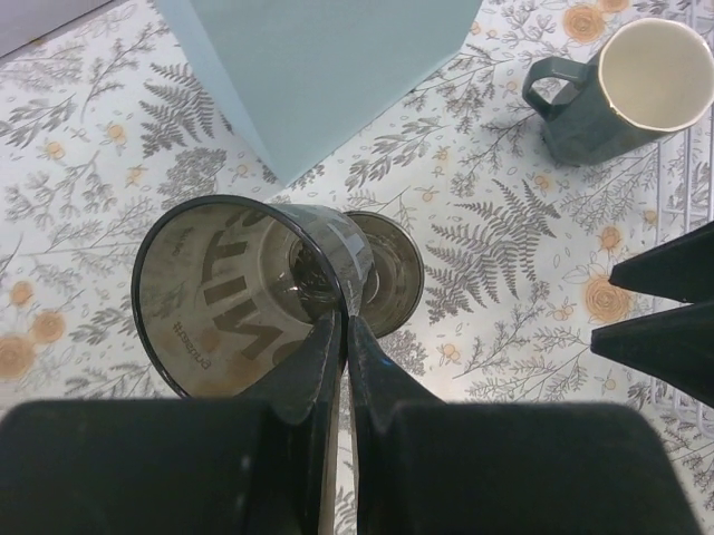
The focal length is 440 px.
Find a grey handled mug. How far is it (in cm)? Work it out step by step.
Location: (625, 90)
Edges: (605, 45), (645, 143)
Span in the image = sqrt((645 - 605)**2 + (143 - 45)**2) = 106 px
Physical span ~ 7.4 cm
Depth = focal length * physical span / span in the image = 440 * 7.4 / 106 = 30.7 cm
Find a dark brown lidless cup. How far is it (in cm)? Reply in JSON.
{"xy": [240, 294], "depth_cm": 22.1}
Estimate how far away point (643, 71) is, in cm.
30.8
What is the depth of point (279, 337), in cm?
22.0
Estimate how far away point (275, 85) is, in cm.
24.5
